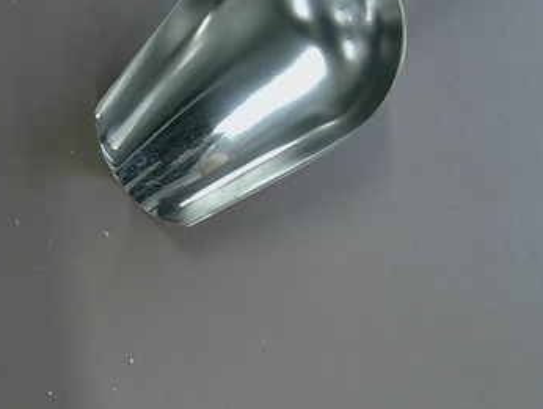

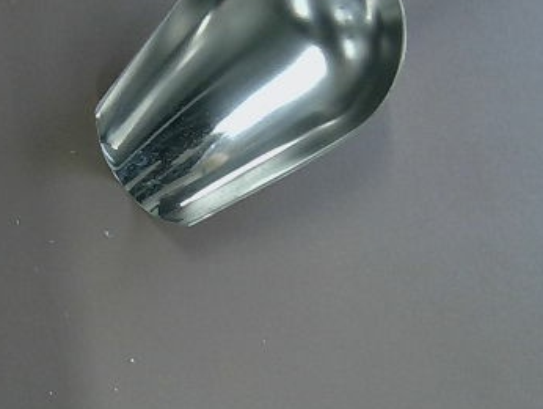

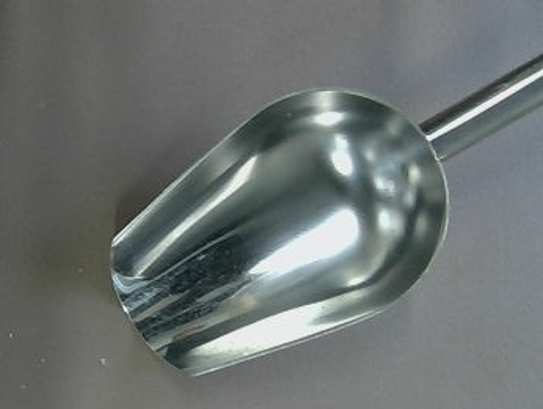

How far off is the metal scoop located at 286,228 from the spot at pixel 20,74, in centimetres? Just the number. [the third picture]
14.0
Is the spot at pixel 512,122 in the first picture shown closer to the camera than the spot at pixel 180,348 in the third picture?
No
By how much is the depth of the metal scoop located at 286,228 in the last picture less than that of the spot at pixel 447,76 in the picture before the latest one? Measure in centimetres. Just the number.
5.0
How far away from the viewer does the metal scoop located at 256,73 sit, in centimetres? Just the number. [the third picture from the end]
33.5
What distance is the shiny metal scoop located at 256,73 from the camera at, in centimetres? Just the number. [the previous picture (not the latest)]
33.4
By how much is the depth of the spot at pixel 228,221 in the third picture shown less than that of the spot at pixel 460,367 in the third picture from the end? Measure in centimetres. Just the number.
4.9
